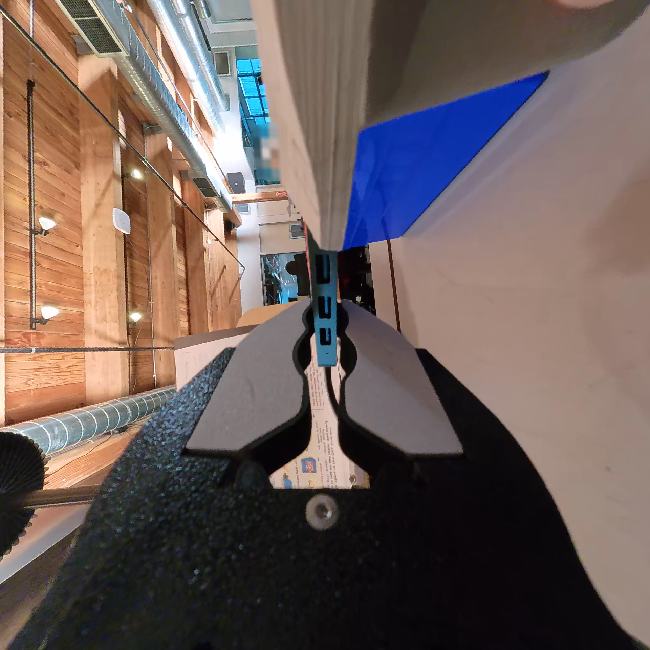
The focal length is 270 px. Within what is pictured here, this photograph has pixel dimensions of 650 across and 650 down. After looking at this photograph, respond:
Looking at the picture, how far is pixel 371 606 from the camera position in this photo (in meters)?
0.04

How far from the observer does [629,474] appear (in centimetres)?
12.3

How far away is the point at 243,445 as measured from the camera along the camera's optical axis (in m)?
0.06

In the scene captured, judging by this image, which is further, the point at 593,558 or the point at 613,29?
the point at 593,558

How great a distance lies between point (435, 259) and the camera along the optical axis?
297mm

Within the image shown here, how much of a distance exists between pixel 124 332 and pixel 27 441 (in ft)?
8.49

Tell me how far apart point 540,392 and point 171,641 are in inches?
8.01

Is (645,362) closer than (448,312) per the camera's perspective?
Yes

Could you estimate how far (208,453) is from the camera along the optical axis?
0.205ft

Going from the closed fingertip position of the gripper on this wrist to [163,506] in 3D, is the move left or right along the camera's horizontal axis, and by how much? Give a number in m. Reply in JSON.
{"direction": "left", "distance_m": 0.031}

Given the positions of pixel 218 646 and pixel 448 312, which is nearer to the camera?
pixel 218 646

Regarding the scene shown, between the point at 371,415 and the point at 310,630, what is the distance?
0.134 ft

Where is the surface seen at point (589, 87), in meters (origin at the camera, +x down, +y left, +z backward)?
(-0.108, -0.121, -0.124)

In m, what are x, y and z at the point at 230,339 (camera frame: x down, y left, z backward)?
(0.027, 0.180, -0.520)

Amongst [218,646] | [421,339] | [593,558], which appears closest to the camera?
[218,646]

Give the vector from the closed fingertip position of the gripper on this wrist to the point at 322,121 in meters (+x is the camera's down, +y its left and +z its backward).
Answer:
(-0.023, 0.000, 0.098)

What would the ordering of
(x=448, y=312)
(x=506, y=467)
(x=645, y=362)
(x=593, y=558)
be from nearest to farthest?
1. (x=506, y=467)
2. (x=645, y=362)
3. (x=593, y=558)
4. (x=448, y=312)

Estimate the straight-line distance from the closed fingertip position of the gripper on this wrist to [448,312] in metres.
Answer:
0.19

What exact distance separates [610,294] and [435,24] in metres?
0.14

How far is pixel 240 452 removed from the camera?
62mm

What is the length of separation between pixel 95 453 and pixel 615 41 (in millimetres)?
3356

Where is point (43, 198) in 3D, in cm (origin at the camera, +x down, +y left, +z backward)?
(-125.4, 279.6, -271.2)

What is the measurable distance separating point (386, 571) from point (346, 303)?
0.298 ft

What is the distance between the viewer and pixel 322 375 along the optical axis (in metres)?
0.42

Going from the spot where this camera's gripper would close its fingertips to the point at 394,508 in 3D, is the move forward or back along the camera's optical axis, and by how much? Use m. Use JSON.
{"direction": "back", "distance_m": 0.093}

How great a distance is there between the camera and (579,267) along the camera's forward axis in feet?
0.45

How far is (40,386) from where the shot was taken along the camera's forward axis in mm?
2508
